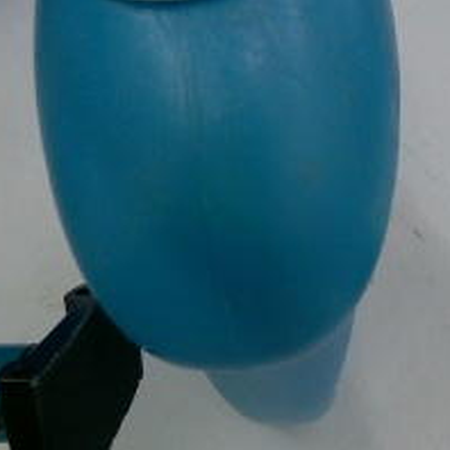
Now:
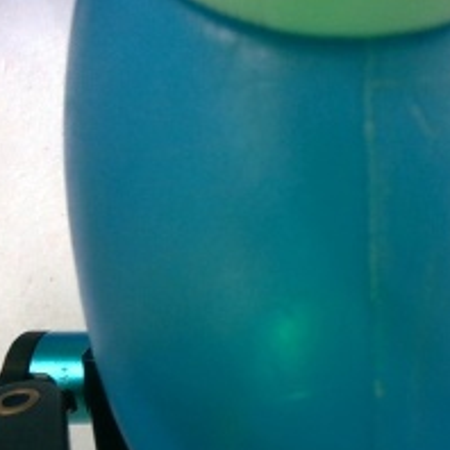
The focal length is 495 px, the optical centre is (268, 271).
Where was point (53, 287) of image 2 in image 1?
[60, 253]
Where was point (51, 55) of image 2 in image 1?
hidden
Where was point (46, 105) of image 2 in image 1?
hidden
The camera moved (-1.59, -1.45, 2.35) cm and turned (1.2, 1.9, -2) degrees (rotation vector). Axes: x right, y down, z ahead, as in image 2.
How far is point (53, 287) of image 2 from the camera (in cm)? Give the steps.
Same point in image 1: (60, 253)
Lens distortion: small
Without the rotation = (60, 253) rotated by (-1.2, -1.9, 2) degrees = (41, 256)
Parallax in y = 256 − 287 = -31 px
Pixels from centre = 256 − 271 = -15 px
Depth = (focal length × move down − pixels from centre × move ahead) ÷ parallax = (495 × (-1.45) − (-15) × 2.35) ÷ (-31) = (-717.75 − (-35.25)) ÷ (-31) = -682.5 ÷ (-31) = 22.0 cm
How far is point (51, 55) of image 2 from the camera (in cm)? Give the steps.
Same point in image 1: hidden, so can't triangulate
Estimated depth ≈ 26.3 cm
